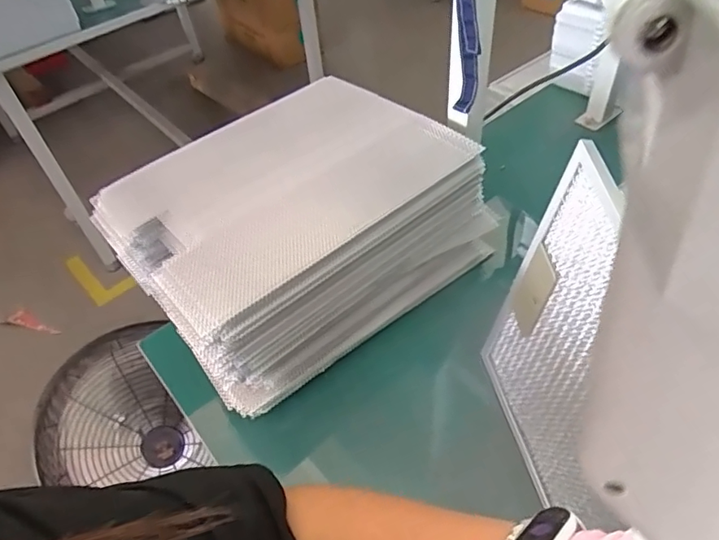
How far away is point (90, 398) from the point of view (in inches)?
41.12

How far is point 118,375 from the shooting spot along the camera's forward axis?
1.04 m

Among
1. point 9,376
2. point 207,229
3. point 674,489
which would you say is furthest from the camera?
point 9,376

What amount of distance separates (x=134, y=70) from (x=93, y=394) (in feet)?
6.32

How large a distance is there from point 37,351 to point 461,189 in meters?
1.51

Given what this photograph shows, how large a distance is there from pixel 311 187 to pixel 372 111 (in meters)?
0.12

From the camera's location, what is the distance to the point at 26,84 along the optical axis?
2.09 m

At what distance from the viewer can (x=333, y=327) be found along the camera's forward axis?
0.56 m

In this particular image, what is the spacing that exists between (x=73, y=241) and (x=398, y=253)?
1588 mm

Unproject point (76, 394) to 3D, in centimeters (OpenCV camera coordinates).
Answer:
(-55.5, 24.5, 105.3)

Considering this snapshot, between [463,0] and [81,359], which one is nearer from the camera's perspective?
[463,0]

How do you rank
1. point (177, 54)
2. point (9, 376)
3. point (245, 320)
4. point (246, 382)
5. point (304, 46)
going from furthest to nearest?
point (177, 54)
point (304, 46)
point (9, 376)
point (246, 382)
point (245, 320)

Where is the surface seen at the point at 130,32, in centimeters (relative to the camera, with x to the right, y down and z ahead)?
(-101.0, -105.0, 236.5)

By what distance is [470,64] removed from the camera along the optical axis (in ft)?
1.81

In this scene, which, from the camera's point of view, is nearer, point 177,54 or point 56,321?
point 56,321

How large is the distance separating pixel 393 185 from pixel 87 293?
4.609 ft

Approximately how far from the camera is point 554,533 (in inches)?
10.79

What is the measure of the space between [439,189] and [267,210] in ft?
0.61

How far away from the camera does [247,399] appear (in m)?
0.55

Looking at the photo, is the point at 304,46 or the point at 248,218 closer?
the point at 248,218

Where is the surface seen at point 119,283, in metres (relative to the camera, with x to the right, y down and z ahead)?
(-0.749, 0.042, 1.671)

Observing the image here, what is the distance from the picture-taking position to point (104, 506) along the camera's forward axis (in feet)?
0.99

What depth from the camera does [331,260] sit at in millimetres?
500
